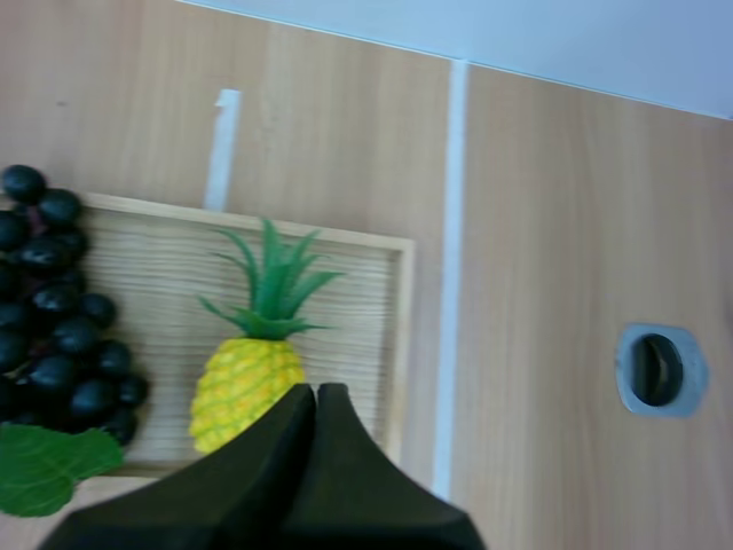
Tell which is farther away: pixel 646,85 or pixel 432,461.
Answer:
pixel 646,85
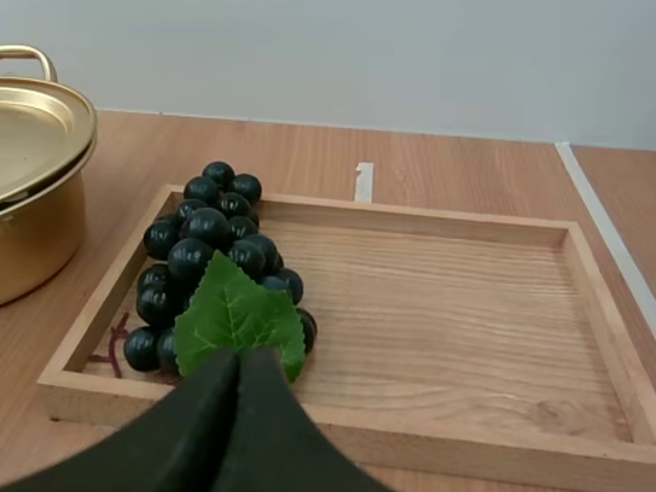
Tell which is farther away: pixel 470,360 or pixel 389,226.
Answer:
pixel 389,226
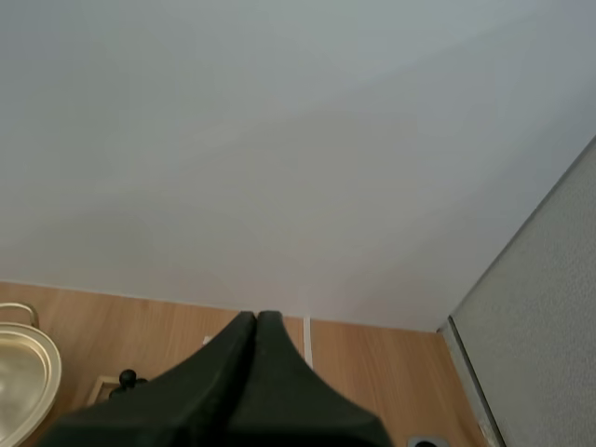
Tell which is farther away: pixel 426,280 or pixel 520,159.
Answer:
pixel 426,280
